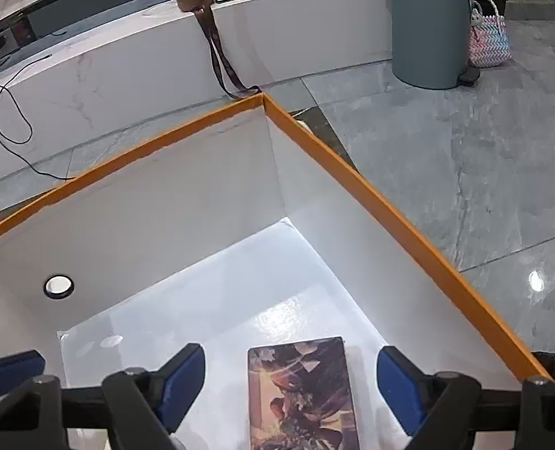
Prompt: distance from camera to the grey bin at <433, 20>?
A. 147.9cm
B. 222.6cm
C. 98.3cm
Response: C. 98.3cm

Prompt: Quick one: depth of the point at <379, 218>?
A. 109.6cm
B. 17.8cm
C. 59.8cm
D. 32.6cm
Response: B. 17.8cm

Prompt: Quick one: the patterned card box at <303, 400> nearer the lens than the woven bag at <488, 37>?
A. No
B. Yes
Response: B. Yes

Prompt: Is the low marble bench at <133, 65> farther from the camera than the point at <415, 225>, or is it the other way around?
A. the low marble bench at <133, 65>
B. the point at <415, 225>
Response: A. the low marble bench at <133, 65>

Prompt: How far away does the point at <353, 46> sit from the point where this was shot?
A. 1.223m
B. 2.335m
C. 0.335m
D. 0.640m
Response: A. 1.223m

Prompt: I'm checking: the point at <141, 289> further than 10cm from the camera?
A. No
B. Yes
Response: B. Yes

